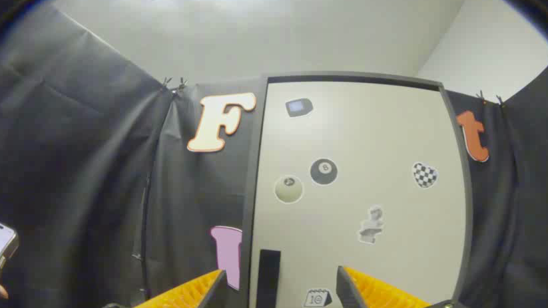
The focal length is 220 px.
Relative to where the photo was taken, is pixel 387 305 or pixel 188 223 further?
pixel 188 223

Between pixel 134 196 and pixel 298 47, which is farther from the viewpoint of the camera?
pixel 298 47

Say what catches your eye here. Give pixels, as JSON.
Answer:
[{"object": "cabinet", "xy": [353, 237]}, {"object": "dark handle", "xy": [266, 286]}, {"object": "calendar", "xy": [317, 298]}]

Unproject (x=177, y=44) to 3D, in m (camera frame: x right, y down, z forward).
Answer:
(-0.847, -1.149, 1.562)

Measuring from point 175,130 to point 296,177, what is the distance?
32.57 inches

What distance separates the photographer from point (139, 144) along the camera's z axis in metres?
0.830

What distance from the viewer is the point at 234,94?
97.5 cm

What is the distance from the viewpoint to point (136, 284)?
64.8cm

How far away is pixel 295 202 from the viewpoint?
315 mm

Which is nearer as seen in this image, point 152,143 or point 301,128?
point 301,128

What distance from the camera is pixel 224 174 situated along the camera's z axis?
2.677ft

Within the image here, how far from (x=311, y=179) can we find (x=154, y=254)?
0.832 meters

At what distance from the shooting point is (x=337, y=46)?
174.9cm

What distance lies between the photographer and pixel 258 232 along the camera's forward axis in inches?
12.09

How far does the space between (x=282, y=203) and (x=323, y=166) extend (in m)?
0.090

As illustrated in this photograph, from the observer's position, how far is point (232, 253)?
2.257 feet

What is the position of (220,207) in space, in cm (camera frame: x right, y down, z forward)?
(-20.3, 22.2, 77.1)

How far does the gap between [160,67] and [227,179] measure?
5.676 ft
